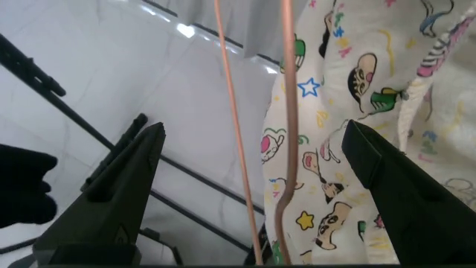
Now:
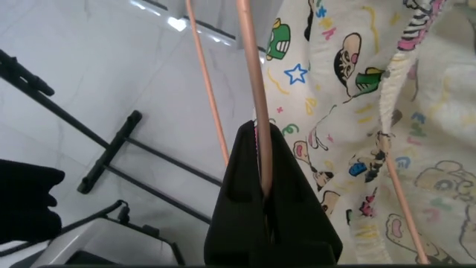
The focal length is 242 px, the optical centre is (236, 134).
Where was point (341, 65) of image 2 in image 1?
[355, 82]
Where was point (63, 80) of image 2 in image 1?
[72, 80]
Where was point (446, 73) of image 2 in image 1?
[460, 97]
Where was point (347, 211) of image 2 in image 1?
[359, 222]
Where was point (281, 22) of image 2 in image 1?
[297, 38]
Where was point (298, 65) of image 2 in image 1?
[311, 79]
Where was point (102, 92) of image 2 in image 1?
[109, 94]
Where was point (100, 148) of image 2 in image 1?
[104, 149]
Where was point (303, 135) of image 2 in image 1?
[313, 146]
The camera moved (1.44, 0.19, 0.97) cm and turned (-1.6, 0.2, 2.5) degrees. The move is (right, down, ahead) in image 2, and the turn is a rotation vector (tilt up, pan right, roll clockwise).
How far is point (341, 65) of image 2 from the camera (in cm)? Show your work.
Same point in image 1: (355, 82)
Lens distortion: small
Without the rotation = (355, 82) rotated by (1.6, -0.2, -2.5) degrees = (352, 70)
Disparity in x = 352 - 341 = 11 px
Pixels from centre = 352 - 236 = 116 px
Depth = (focal length · move right - pixels from centre · move ahead) / disparity = (242 · 1.44 - 116 · 0.97) / 11 = (348.48 - 112.52) / 11 = 235.96 / 11 = 21.5 cm
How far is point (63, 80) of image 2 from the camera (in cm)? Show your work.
Same point in image 1: (72, 80)
Lens distortion: small
Without the rotation = (72, 80) rotated by (1.6, -0.2, -2.5) degrees = (67, 80)
Disparity in x = 67 - 63 = 4 px, too small to triangulate
Depth ≈ 118.7 cm
